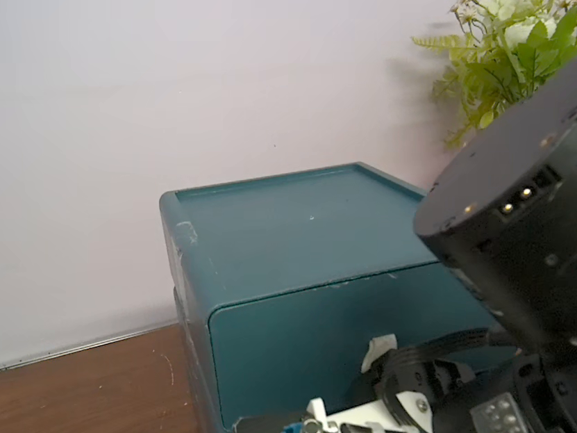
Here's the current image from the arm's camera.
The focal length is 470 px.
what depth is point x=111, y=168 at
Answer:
It's about 57.5cm away.
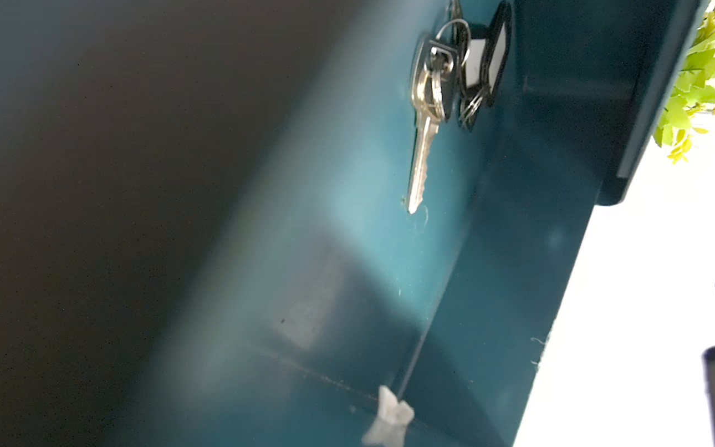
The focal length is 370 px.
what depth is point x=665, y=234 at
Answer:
It's about 60.6cm away.
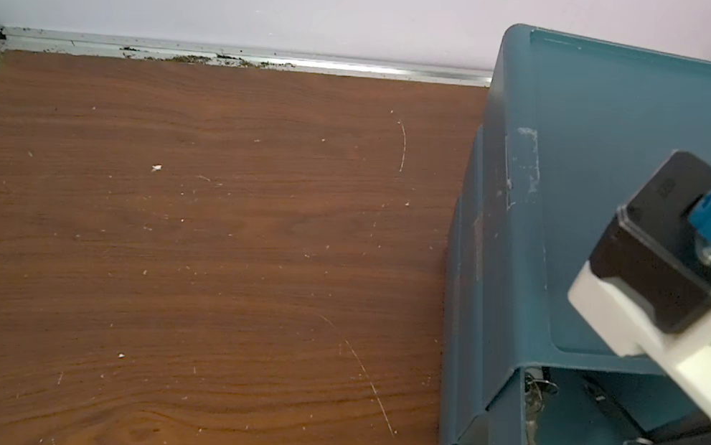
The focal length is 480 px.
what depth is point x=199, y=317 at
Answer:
It's about 43.5cm away.
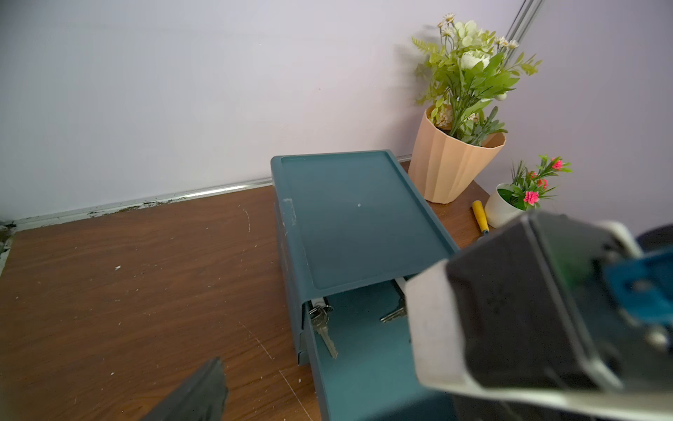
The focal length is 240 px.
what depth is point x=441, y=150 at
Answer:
It's about 55.1cm away.
